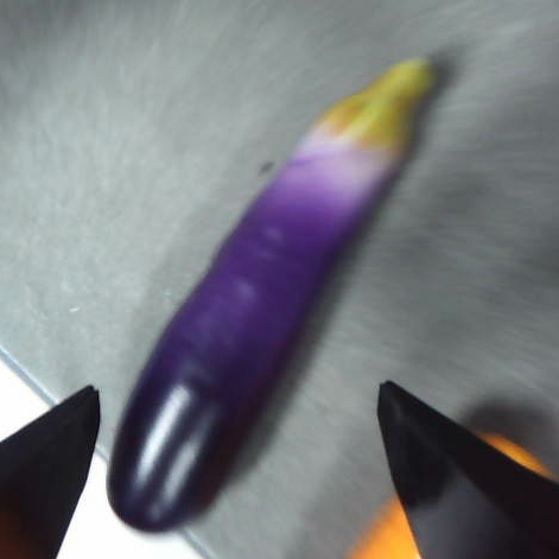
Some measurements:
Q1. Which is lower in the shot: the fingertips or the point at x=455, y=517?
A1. the point at x=455, y=517

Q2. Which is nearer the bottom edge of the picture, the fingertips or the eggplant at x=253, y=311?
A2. the fingertips

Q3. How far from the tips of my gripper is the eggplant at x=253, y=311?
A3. 65 mm

